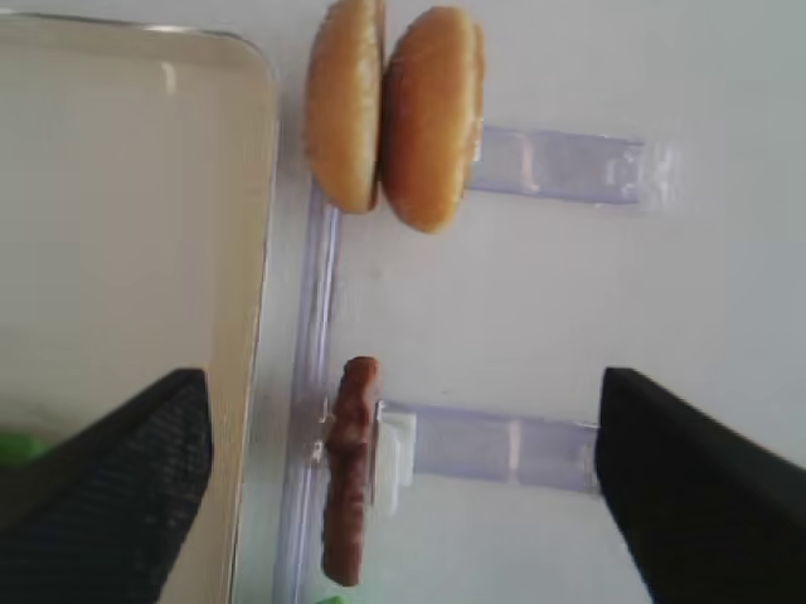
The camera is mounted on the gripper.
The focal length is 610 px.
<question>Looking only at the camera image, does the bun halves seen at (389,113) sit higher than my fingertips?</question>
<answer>Yes</answer>
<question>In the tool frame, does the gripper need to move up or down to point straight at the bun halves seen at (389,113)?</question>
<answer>Up</answer>
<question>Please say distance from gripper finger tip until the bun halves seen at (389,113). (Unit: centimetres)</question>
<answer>Around 14.3 cm</answer>
